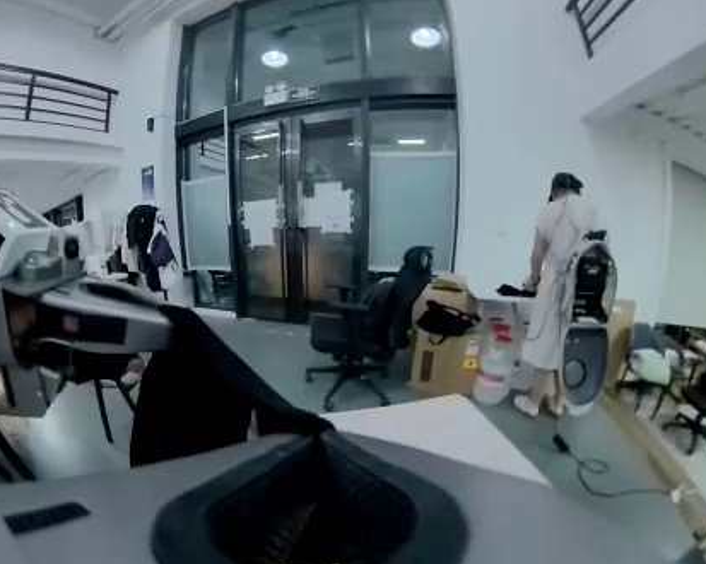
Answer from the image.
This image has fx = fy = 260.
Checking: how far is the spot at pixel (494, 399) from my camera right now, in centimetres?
165.3 cm

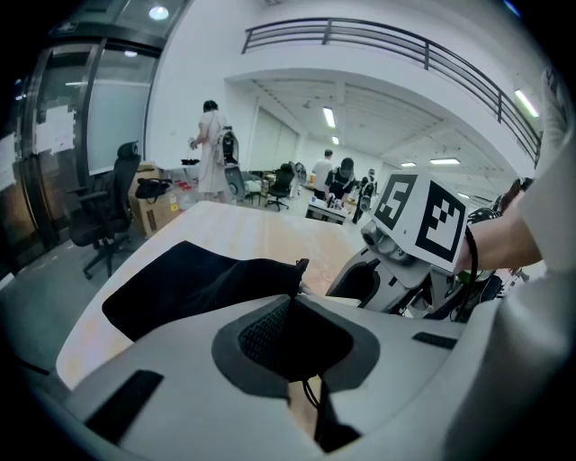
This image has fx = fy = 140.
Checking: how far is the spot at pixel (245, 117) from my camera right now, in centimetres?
249.3 cm

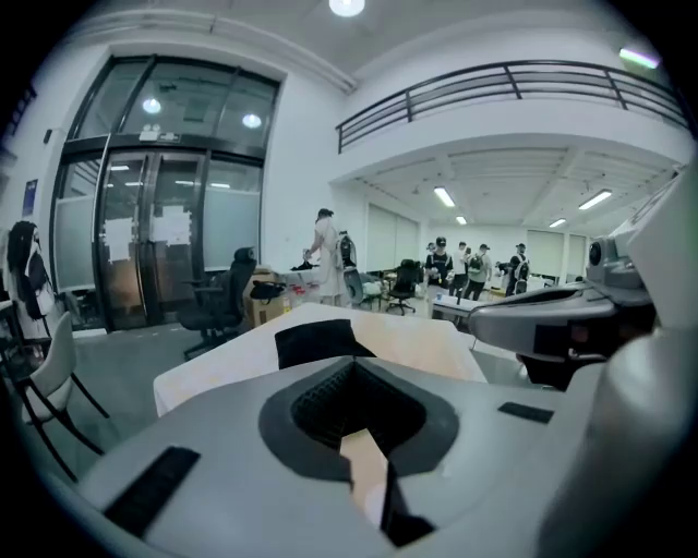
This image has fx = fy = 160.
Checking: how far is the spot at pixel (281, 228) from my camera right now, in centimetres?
244.3 cm

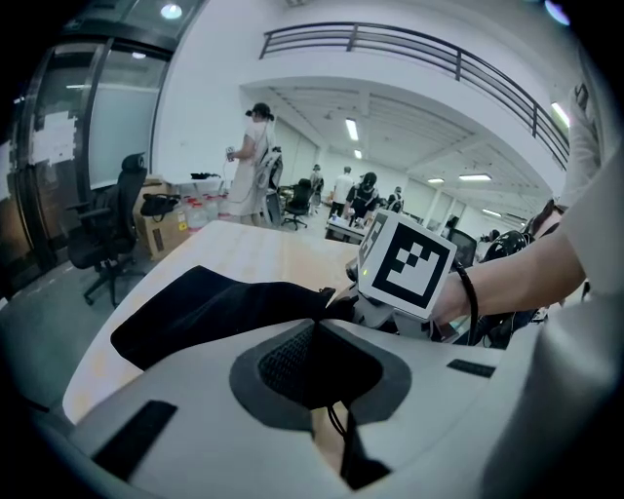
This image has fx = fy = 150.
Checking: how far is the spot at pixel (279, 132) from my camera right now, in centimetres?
311.0 cm

